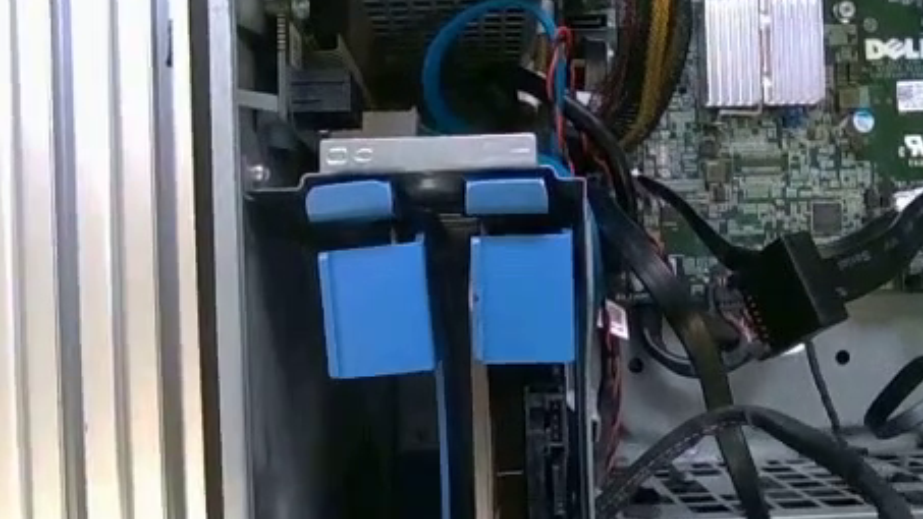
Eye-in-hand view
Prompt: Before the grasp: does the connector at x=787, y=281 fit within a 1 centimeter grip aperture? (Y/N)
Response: N.

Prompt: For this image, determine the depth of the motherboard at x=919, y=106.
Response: 30.1 centimeters.

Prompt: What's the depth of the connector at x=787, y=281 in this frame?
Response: 27.2 centimeters.

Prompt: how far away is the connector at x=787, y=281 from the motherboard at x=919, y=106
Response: 9.5 centimeters.

